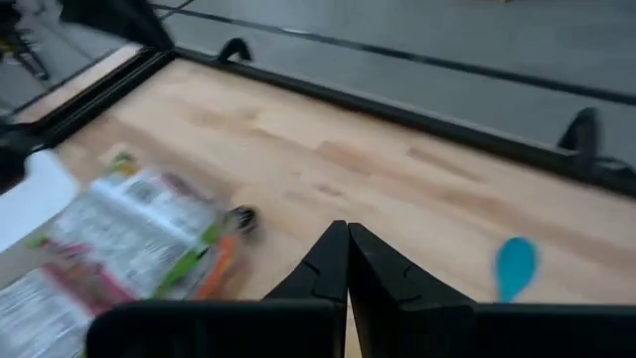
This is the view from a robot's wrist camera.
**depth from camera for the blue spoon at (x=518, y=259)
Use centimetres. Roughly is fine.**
Estimated at 32 centimetres.

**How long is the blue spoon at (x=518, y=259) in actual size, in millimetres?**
Roughly 57 millimetres.

